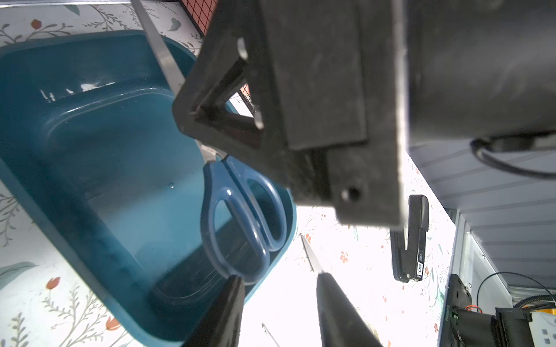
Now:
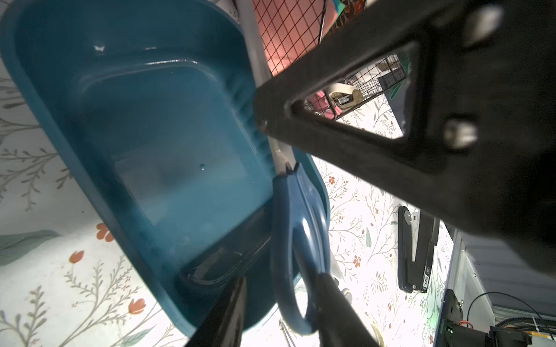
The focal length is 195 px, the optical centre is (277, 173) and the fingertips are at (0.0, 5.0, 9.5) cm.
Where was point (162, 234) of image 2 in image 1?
[132, 253]
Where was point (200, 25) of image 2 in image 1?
[142, 53]
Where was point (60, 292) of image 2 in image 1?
[39, 317]
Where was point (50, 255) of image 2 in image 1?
[28, 284]
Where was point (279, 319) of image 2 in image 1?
[261, 323]
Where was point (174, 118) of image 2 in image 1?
[139, 143]
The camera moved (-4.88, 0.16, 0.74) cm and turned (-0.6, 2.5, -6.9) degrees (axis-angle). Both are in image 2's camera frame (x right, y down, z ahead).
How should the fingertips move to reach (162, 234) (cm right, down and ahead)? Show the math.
In image 1: (132, 253)
Lens distortion: small
Corrected for the turn = (132, 253) rotated by (0.6, -2.5, 6.9) degrees = (110, 234)
Parallax in x = 110 − 162 = -52 px
Pixels from centre = 110 − 277 = -167 px
Depth = (focal length × move right − pixels from centre × move ahead) / parallax = (195 × (-4.88) − (-167) × 0.74) / (-52) = (-951.6 − (-123.58)) / (-52) = -828.02 / (-52) = 15.9 cm
Right of the camera ≈ -9.4 cm
Down from the camera ≈ 4.7 cm
From the fingertips = (right, down, depth) − fingertips = (-9.4, 4.7, 15.9) − (0.0, 5.0, 9.5) = (-9.4, -0.3, 6.4) cm
Between the fingers? no
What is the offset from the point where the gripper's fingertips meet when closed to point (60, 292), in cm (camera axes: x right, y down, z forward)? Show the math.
In image 1: (39, 317)
Lens distortion: small
Corrected for the turn = (39, 317) rotated by (0.6, -2.5, 6.9) degrees = (2, 291)
Parallax in x = 2 − 60 = -58 px
Pixels from centre = 2 − 277 = -275 px
Depth = (focal length × move right − pixels from centre × move ahead) / parallax = (195 × (-4.88) − (-275) × 0.74) / (-58) = (-951.6 − (-203.5)) / (-58) = -748.1 / (-58) = 12.9 cm
Right of the camera ≈ -14.4 cm
Down from the camera ≈ 7.4 cm
From the fingertips = (right, down, depth) − fingertips = (-14.4, 7.4, 12.9) − (0.0, 5.0, 9.5) = (-14.4, 2.4, 3.4) cm
Between the fingers? no
